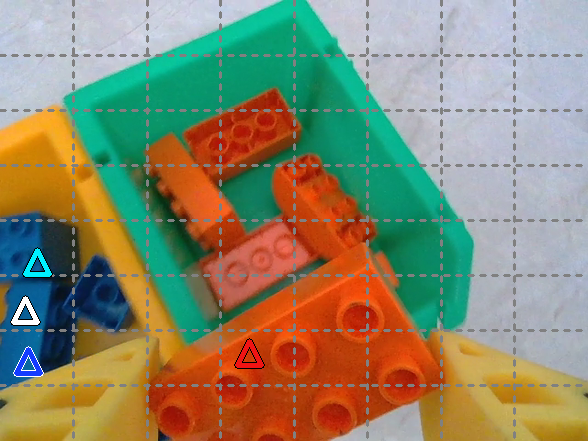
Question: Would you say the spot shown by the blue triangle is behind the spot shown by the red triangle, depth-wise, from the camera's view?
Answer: Yes.

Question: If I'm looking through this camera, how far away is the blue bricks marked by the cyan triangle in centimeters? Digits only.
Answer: 17.5

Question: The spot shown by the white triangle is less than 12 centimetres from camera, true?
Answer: No.

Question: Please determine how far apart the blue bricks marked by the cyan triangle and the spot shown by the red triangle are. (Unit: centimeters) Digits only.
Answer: 15.2

